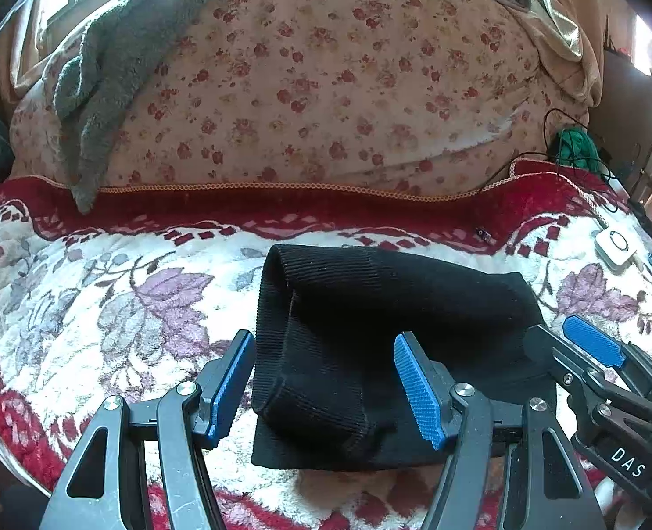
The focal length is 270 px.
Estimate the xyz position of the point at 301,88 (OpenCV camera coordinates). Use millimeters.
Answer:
(-40, -293, 377)

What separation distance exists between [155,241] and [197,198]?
0.366 ft

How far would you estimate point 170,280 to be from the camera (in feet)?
0.884

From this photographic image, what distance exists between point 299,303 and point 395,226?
0.285m

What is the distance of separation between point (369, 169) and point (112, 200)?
48.1cm

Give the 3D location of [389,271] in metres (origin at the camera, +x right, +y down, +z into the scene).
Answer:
(0.036, 0.003, 0.148)

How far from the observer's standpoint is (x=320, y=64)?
1.204ft

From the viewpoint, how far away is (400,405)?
131 millimetres

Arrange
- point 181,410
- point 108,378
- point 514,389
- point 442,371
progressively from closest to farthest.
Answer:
point 181,410 < point 442,371 < point 514,389 < point 108,378

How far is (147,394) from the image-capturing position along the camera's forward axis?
0.174 m

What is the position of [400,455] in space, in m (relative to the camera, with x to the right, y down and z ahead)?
(0.039, 0.099, 0.111)

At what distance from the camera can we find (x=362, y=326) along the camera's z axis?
0.492ft

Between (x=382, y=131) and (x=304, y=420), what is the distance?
42.9 centimetres

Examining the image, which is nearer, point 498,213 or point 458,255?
point 458,255

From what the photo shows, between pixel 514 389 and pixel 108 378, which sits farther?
pixel 108 378

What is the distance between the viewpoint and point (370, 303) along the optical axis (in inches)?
5.67

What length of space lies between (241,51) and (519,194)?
54.5 cm

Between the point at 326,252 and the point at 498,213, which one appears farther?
the point at 498,213

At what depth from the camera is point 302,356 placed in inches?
5.12

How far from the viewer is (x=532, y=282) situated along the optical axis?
0.315 meters

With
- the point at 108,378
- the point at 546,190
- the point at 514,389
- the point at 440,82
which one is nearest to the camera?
the point at 514,389

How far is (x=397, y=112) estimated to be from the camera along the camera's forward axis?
0.400 m

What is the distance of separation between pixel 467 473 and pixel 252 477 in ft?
0.552
